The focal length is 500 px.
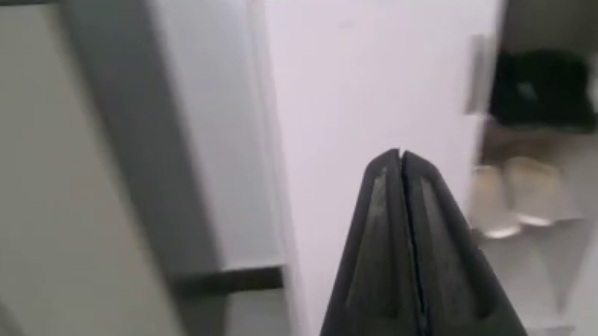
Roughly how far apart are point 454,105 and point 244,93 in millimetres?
378

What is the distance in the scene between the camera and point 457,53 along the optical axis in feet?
1.590

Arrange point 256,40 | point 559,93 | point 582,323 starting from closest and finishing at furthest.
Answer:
point 256,40 < point 559,93 < point 582,323

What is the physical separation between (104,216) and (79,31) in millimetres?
218

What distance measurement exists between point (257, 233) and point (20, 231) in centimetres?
44.4

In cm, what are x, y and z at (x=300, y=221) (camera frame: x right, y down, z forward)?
(0.2, 6.5, 61.6)

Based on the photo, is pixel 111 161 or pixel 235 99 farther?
pixel 235 99

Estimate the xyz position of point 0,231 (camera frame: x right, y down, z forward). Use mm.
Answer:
(-347, 76, 631)

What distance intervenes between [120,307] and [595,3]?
789mm

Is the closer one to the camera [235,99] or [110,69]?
[110,69]

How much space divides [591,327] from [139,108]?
29.74 inches

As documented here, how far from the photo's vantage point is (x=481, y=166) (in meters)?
0.821

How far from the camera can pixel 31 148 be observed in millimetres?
555

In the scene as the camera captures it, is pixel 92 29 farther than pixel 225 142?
No

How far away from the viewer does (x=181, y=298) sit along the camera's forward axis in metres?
0.763

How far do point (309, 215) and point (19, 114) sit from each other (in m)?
0.316

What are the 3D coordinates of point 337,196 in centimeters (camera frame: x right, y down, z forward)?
(4.5, 3.5, 59.5)

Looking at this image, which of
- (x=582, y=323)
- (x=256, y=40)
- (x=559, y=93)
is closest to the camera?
(x=256, y=40)

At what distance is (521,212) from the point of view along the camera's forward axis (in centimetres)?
72.8

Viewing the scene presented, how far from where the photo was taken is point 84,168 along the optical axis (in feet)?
1.859

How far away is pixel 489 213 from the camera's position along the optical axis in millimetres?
736

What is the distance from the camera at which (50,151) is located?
55.7cm

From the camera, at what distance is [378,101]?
51.6 cm
